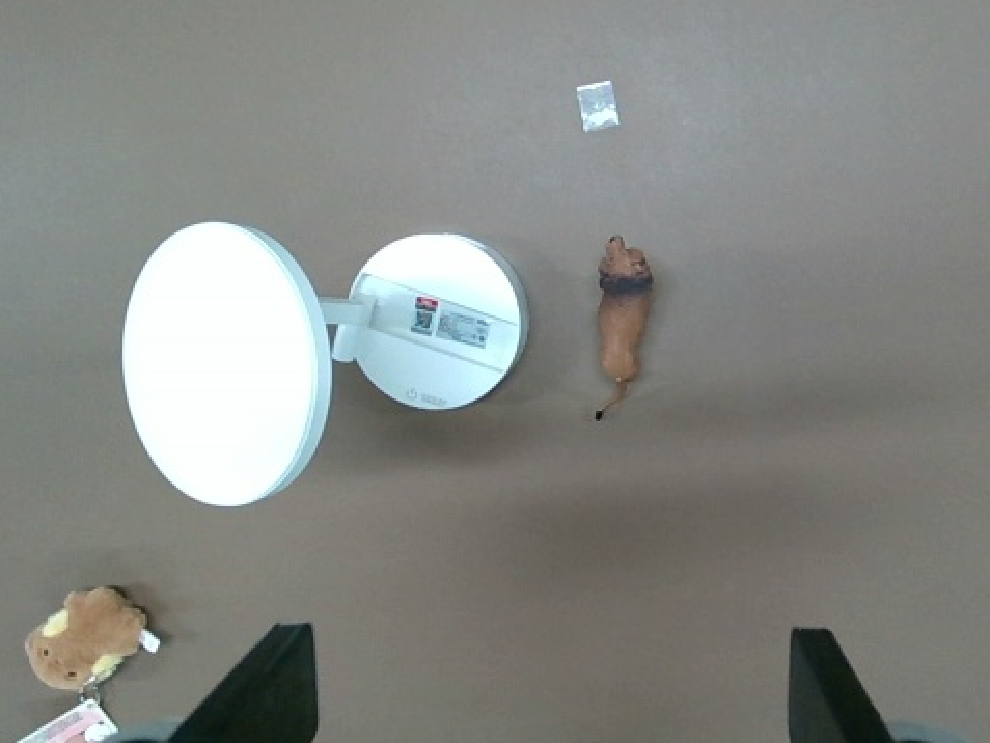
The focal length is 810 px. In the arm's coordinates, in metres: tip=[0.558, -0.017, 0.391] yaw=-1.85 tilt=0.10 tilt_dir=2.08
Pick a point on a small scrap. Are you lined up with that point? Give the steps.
Small scrap: pixel (598, 104)
Going straight down, the gripper lands at: (628, 351)
Offset right in the picture ≈ -0.020 m
Offset up in the picture ≈ 0.159 m
Picture right, in the arm's axes = (cos(yaw), sin(yaw)) = (cos(-1.85), sin(-1.85)) = (-0.276, -0.961)
Picture up, in the arm's axes = (-sin(yaw), cos(yaw)) = (0.961, -0.276)
Move = offset right × picture right + offset up × picture up = -0.020 × (-0.276, -0.961) + 0.159 × (0.961, -0.276) = (0.158, -0.025) m
New position = tip + move = (0.558, -0.017) + (0.158, -0.025) = (0.716, -0.042) m
Distance to move = √(0.158² + (-0.025)²) = 0.160 m
Lined up (within 0.02 m)? 0.160 ≥ 0.02, so no
